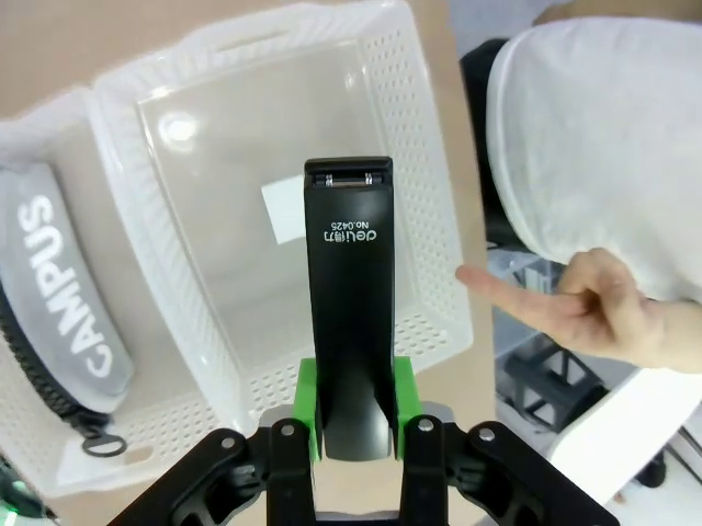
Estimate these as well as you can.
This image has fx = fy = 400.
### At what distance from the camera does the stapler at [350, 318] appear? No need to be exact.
about 0.13 meters

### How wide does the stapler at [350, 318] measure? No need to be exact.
about 0.03 meters

